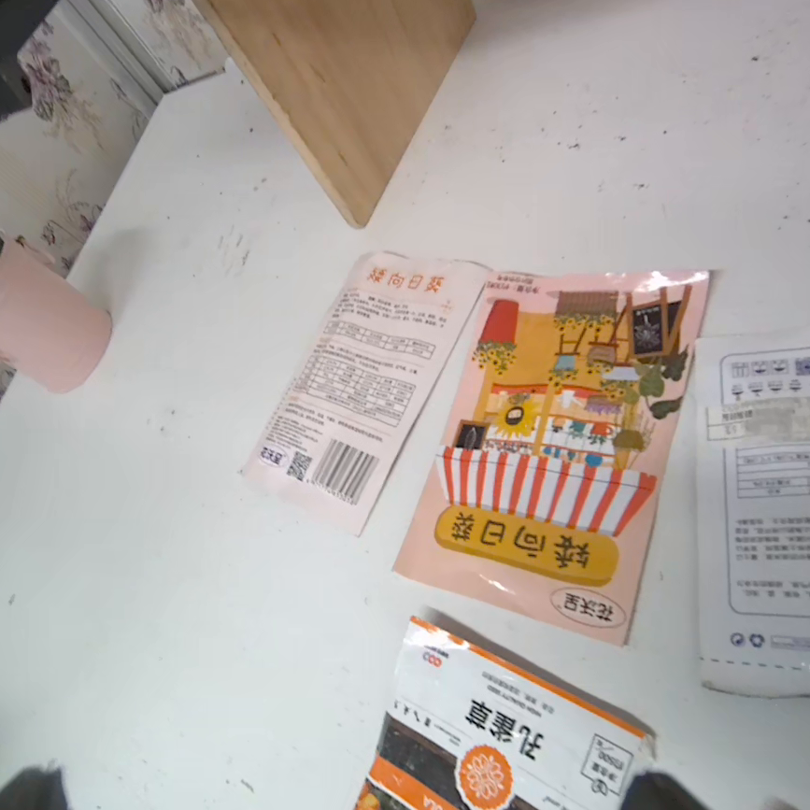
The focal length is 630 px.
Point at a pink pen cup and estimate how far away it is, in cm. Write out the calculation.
Position in the image: (27, 324)
Opposite edges: (5, 364), (68, 283)
Apparent size = √((68 − 5)² + (364 − 283)²) = 103 px
True size ≈ 8.7 cm
Depth = focal length × true size ÷ apparent size = 630 × 8.7 ÷ 103 = 53.2 cm
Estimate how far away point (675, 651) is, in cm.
24.8
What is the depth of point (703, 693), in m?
0.238
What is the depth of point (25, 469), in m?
0.584
